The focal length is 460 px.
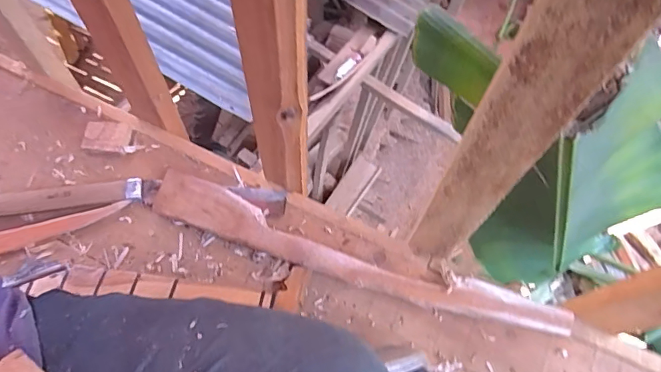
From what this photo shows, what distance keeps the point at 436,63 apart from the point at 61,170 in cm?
58.2

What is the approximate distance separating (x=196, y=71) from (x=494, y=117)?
1448mm

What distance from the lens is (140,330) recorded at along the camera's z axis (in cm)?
35.1

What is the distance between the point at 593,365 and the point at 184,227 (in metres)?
0.50

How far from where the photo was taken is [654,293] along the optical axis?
0.41m

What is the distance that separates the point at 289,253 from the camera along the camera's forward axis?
55.4 centimetres

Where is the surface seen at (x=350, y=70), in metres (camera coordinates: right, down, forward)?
(0.076, -0.434, 1.745)

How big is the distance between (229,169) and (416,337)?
312mm

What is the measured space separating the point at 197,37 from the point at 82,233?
1.24 metres

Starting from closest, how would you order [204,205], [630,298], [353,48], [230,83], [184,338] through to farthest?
[184,338] < [630,298] < [204,205] < [230,83] < [353,48]

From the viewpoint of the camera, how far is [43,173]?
0.62 m

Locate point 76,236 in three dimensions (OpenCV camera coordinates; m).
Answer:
(-0.314, 0.062, 0.574)

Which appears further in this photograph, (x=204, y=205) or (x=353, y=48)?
(x=353, y=48)

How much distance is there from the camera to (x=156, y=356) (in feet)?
1.08

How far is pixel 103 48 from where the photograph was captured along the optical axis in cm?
50.0

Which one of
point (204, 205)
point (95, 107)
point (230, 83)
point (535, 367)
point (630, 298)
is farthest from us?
point (230, 83)

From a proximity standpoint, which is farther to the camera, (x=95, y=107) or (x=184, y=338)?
(x=95, y=107)

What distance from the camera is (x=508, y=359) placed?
513 millimetres

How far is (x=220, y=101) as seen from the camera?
152.1 centimetres

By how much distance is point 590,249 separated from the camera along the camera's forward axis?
1239 mm

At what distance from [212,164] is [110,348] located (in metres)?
0.31

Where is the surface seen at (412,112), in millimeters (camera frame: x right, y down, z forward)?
(342, -306, 1932)

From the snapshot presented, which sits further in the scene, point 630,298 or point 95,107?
point 95,107
